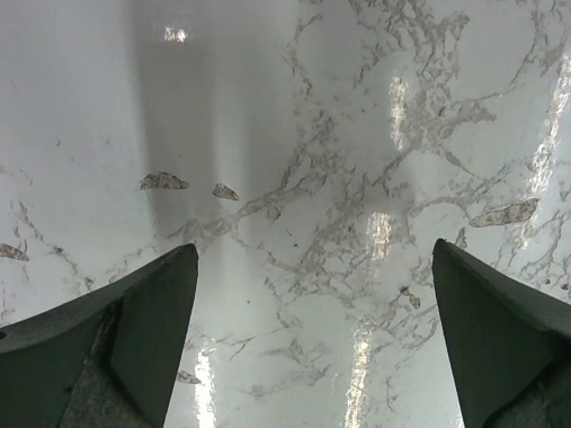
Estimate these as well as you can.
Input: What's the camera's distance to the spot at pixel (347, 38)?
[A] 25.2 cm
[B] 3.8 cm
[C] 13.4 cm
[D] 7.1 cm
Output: C
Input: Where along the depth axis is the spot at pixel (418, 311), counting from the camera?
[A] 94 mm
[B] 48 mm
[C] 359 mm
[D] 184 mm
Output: D
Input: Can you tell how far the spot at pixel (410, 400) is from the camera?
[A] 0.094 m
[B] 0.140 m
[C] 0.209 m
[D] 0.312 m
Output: C
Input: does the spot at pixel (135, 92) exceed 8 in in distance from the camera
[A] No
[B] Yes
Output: A
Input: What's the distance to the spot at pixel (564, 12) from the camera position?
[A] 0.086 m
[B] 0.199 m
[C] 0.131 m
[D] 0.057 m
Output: C
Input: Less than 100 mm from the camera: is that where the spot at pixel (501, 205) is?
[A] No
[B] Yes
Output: A
